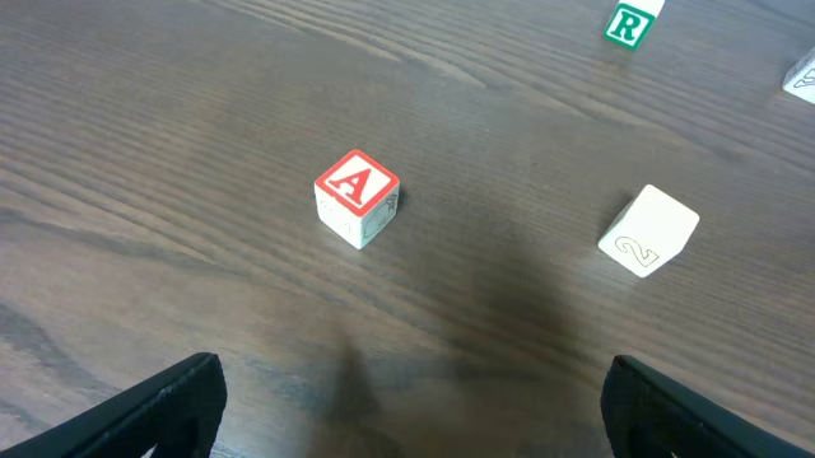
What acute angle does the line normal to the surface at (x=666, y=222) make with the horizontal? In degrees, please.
85
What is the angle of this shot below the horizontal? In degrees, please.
59
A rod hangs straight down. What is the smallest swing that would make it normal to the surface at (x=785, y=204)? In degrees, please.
0
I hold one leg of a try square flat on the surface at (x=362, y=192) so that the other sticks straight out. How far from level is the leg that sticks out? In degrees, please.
89
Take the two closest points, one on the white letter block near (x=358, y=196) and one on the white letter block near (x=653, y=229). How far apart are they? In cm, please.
11.0
